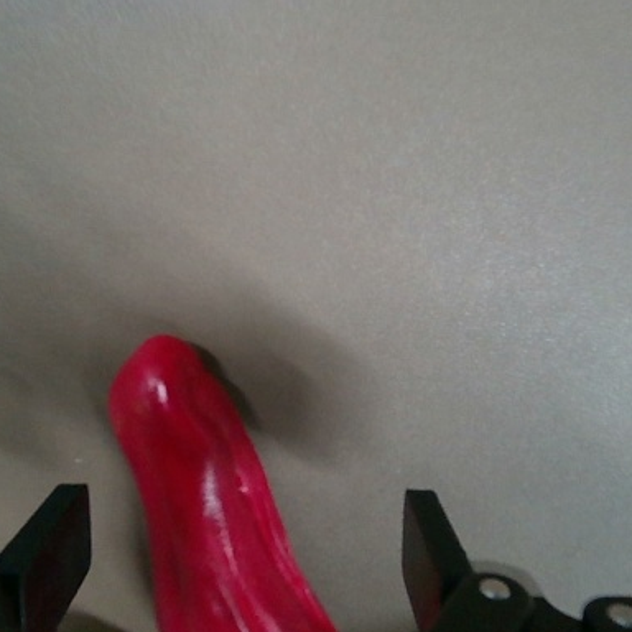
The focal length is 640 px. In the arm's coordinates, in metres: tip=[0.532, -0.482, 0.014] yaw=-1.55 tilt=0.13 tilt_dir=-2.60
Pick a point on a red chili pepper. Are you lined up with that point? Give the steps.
Red chili pepper: at (242, 616)
Going straight down, the gripper lands at: (246, 534)
Offset right in the picture ≈ -0.001 m
Offset up in the picture ≈ -0.015 m
Picture right, in the arm's axes = (cos(yaw), sin(yaw)) = (cos(-1.55), sin(-1.55)) = (0.021, -1.000)
Picture up, in the arm's axes = (-sin(yaw), cos(yaw)) = (1.000, 0.021)
Move = offset right · picture right + offset up · picture up = -0.001 · (0.021, -1.000) + (-0.015) · (1.000, 0.021) = (-0.015, 0.001) m
Goal = tip + move = (0.532, -0.482) + (-0.015, 0.001) = (0.517, -0.481) m
Length of the move = √((-0.015)² + 0.001²) = 0.015 m
Lined up (within 0.02 m)? 0.015 < 0.02, so yes
